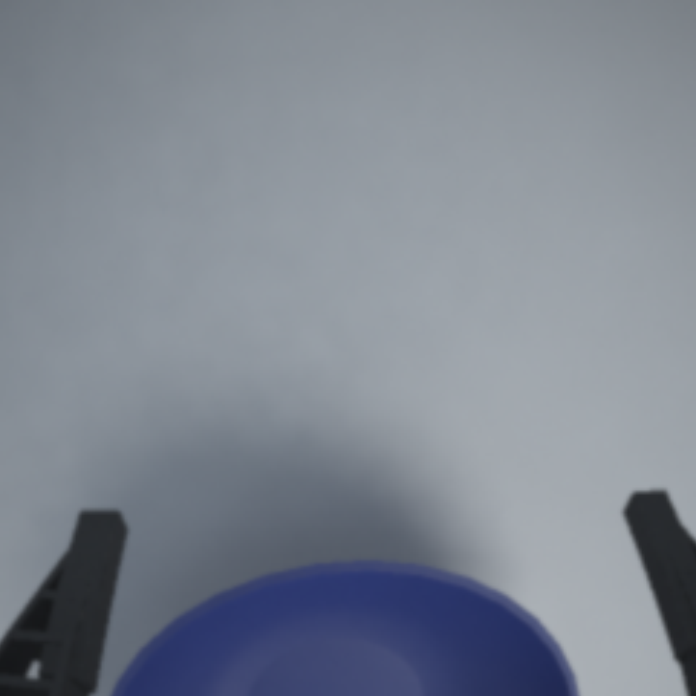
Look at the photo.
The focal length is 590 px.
* **the point at <518, 527> range from camera:** 7.8 in.
* **distance camera to the point at <272, 463>:** 7.4 in.
* **est. distance the point at <272, 463> to the point at <186, 235>:** 3.1 in.
